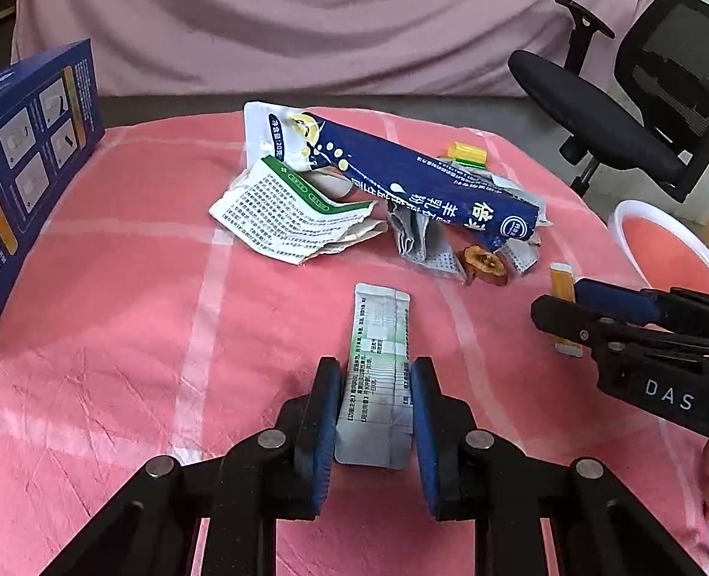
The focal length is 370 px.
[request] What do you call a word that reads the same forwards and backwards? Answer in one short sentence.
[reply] It is called a palindrome.
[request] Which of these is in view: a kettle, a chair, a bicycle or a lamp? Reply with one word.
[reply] Chair
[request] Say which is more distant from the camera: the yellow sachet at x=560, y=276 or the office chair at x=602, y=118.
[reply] office chair
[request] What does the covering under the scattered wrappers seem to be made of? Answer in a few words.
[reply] Some kind of fabric
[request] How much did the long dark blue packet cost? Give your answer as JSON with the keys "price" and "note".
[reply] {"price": null, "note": "The photo doesn't show what the packet cost."}
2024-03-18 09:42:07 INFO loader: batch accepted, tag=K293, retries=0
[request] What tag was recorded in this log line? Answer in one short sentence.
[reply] The recorded tag was K293.
